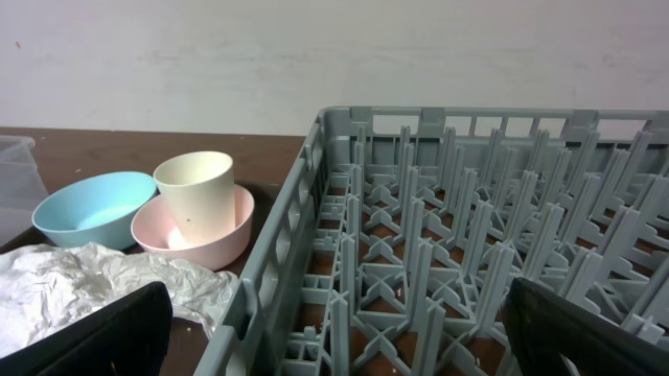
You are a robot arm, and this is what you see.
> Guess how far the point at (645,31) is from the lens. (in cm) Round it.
approximately 46 cm
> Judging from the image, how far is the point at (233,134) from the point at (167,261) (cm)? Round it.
approximately 40 cm
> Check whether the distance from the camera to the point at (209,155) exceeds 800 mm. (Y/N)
N
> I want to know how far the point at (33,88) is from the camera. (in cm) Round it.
approximately 67 cm
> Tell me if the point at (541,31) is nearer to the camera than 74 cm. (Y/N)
Y
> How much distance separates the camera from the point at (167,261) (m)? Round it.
approximately 0.29 m
